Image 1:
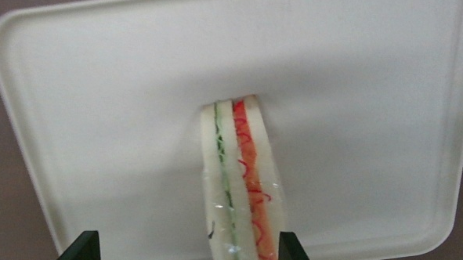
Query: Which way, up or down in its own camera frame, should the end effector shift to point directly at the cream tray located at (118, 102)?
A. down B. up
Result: B. up
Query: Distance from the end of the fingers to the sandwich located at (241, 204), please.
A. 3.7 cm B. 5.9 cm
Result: A. 3.7 cm
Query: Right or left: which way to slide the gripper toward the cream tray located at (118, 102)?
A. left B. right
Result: A. left
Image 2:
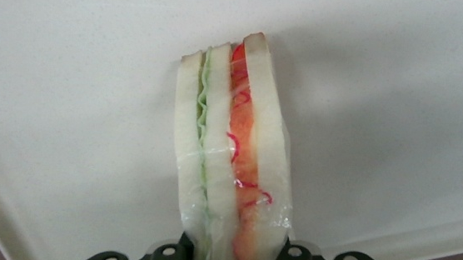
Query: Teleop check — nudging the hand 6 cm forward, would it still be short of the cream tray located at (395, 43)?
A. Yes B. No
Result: B. No
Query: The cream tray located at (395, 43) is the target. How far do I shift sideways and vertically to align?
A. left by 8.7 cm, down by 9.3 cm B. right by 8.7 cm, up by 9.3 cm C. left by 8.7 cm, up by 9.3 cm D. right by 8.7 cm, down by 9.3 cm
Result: B. right by 8.7 cm, up by 9.3 cm
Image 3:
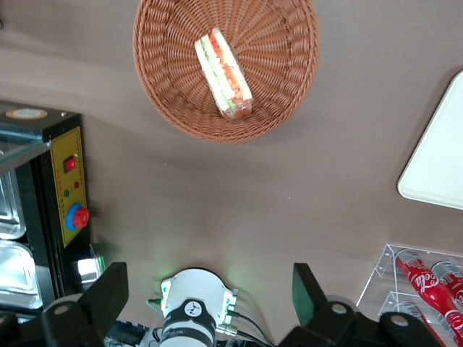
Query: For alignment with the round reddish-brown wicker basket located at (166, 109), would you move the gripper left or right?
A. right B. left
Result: B. left
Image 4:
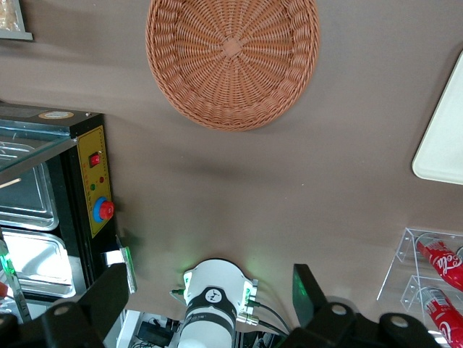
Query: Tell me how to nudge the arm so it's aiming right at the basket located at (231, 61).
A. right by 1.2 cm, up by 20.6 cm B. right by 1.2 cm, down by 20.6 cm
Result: A. right by 1.2 cm, up by 20.6 cm
